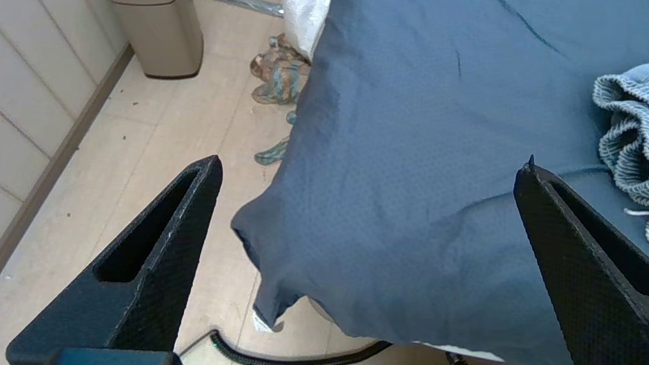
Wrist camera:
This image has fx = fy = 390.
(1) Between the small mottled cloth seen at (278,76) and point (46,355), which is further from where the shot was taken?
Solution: The small mottled cloth seen at (278,76).
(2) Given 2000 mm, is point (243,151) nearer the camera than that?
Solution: Yep.
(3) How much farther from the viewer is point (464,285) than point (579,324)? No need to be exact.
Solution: 288 mm.
